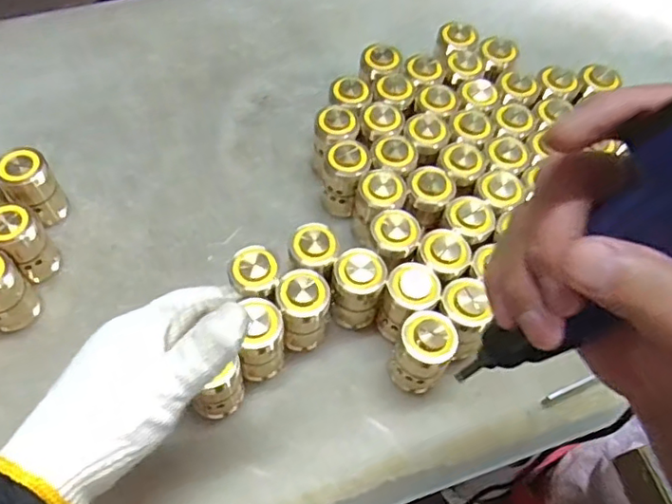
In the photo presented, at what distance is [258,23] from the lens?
0.630 metres

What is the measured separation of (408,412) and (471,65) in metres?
0.317

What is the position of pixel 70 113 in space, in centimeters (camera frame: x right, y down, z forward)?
(-25.8, -13.4, 53.9)

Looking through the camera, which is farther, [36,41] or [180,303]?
[36,41]

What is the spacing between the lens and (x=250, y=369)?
1.375 feet

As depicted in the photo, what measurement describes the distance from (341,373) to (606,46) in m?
0.482

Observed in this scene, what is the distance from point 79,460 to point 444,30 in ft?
1.579

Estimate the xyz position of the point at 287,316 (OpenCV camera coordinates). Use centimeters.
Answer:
(-3.5, 4.6, 40.3)

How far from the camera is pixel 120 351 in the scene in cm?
32.3

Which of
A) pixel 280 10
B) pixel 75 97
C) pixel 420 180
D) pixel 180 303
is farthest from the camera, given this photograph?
pixel 280 10

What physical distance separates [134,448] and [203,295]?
0.363 feet

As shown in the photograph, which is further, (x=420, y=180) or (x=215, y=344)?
(x=420, y=180)

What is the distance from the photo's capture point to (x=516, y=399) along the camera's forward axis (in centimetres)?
43.6

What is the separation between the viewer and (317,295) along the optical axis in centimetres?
40.2

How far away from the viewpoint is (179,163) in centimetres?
52.8

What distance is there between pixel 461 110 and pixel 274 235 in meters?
0.200

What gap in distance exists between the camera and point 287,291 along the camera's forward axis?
39.4cm

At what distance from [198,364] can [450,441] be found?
21.1 centimetres

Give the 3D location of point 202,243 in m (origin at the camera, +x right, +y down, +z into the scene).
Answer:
(-0.115, -0.007, 0.486)

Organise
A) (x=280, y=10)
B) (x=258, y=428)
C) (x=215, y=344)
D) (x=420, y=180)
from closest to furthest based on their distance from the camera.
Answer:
(x=215, y=344), (x=258, y=428), (x=420, y=180), (x=280, y=10)

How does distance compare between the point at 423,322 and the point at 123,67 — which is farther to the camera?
the point at 123,67

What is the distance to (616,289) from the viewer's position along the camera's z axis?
0.597ft

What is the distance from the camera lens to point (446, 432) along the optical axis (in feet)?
1.374
